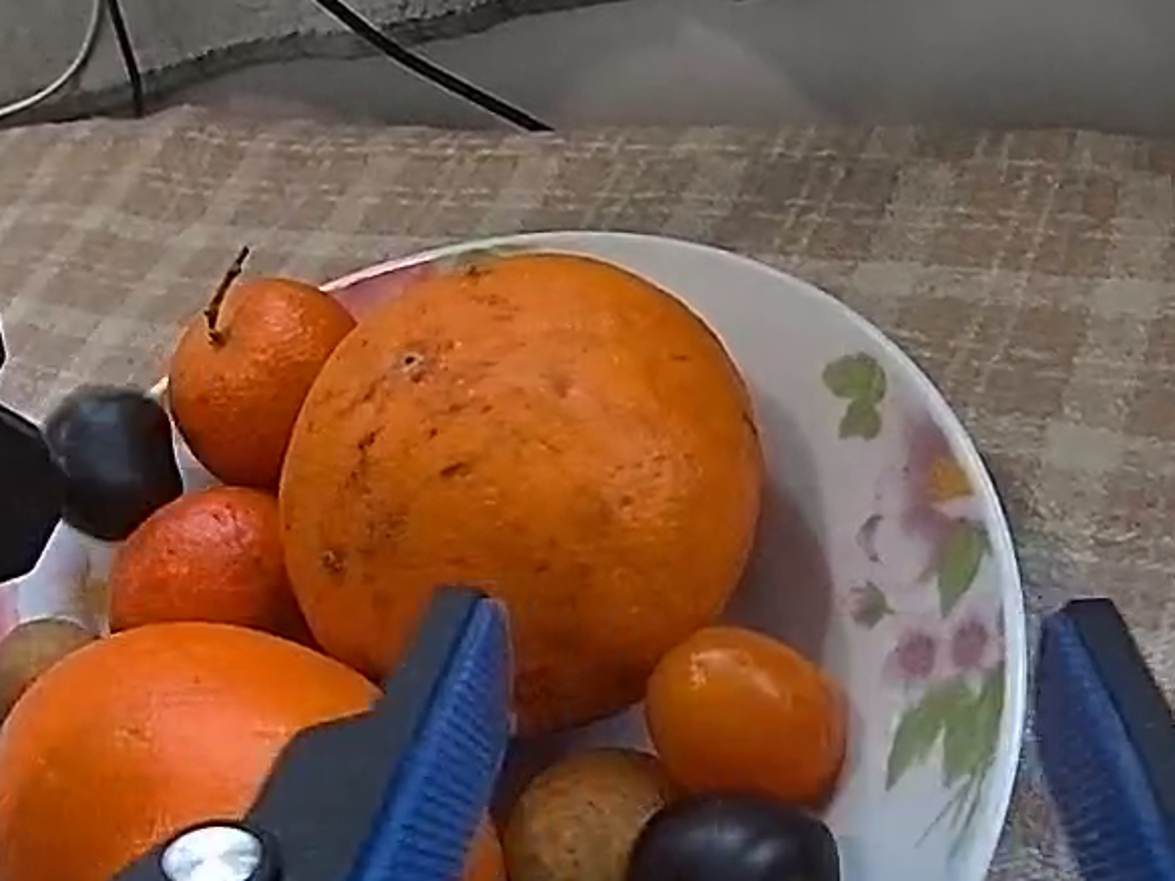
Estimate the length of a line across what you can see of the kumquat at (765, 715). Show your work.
Physical size ≈ 2.6 cm
Opposite edges: (641, 704), (846, 723)
Size in pixels = √((846 − 641)² + (723 − 704)²) = 206 px
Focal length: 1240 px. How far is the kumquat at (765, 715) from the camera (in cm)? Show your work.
Distance from the camera = focal length × physical size / size in pixels = 1240 × 2.6 / 206 = 15.7 cm
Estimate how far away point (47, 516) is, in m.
0.110
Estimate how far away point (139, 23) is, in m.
0.376
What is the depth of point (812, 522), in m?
0.184
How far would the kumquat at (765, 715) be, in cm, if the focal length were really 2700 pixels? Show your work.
Distance from the camera = focal length × physical size / size in pixels = 2700 × 2.6 / 206 = 34.1 cm
